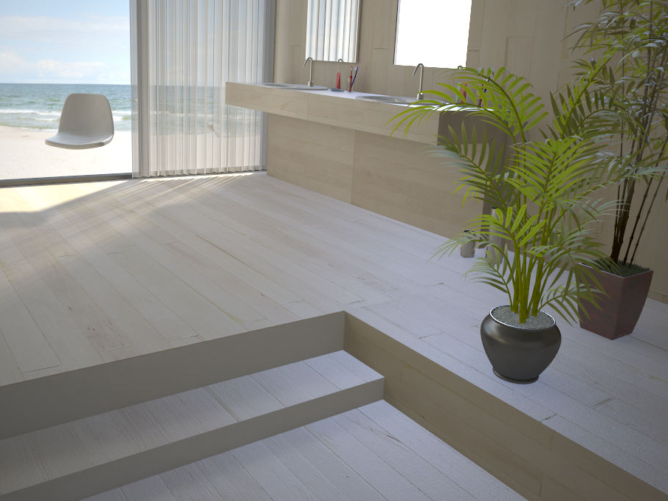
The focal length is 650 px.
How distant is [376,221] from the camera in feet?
13.7

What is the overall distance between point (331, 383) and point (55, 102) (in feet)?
44.0

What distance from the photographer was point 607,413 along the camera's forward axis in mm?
2006

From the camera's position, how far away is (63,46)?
1363 centimetres

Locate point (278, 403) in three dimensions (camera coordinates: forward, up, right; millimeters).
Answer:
(2300, -526, -191)

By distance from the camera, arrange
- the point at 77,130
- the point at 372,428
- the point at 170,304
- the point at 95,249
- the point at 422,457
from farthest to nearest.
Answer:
the point at 77,130
the point at 95,249
the point at 170,304
the point at 372,428
the point at 422,457

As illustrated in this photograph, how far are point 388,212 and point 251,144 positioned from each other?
1.73 m

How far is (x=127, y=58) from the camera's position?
558 inches

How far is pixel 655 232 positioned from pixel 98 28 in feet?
44.3

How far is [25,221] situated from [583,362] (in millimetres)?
3035

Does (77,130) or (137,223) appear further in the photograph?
(77,130)

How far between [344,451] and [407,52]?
2771 millimetres

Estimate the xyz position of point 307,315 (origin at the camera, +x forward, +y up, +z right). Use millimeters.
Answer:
(2620, -257, -105)

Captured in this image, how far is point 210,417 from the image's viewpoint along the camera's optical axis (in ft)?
7.20

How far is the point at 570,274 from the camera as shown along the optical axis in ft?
6.05

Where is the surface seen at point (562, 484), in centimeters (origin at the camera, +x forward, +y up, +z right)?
(190, -66, 65)

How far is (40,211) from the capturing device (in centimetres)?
397

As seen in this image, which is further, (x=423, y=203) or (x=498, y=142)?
(x=423, y=203)

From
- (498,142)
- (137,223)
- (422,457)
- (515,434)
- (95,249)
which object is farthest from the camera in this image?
(137,223)

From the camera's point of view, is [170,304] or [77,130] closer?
[170,304]

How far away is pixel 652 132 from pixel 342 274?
1.56 m

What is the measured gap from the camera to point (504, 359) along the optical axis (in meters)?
2.10

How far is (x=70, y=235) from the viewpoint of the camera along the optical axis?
11.6 ft
